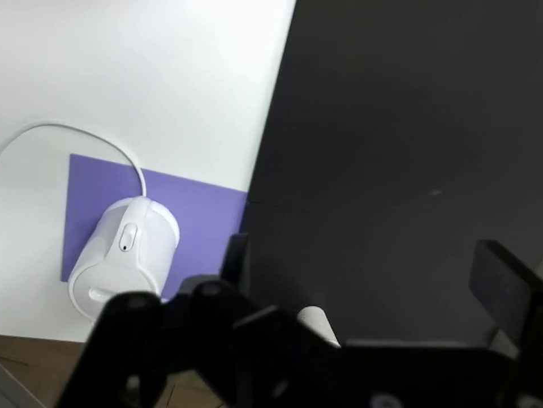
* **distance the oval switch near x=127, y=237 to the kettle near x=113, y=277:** 0.057 m.
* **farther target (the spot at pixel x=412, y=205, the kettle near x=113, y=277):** The spot at pixel x=412, y=205.
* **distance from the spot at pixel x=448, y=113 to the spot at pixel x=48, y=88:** 0.625 m.
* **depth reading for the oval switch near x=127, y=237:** 0.549 m.
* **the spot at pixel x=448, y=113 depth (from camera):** 0.676 m.
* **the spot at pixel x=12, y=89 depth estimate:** 0.626 m.
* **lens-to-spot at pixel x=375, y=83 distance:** 0.648 m.
